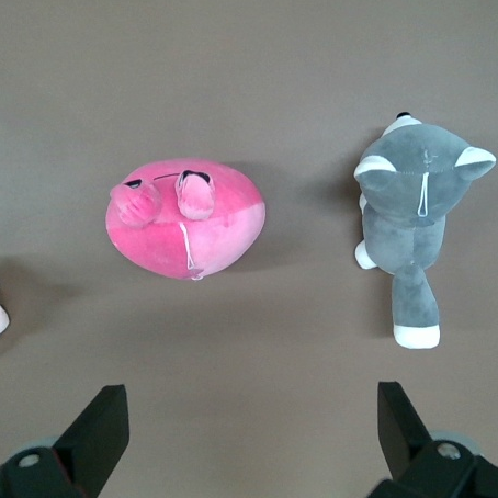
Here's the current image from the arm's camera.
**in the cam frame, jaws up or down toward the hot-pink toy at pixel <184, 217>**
up

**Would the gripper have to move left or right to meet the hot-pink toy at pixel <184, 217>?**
left

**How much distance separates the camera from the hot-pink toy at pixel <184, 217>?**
~17.1 inches

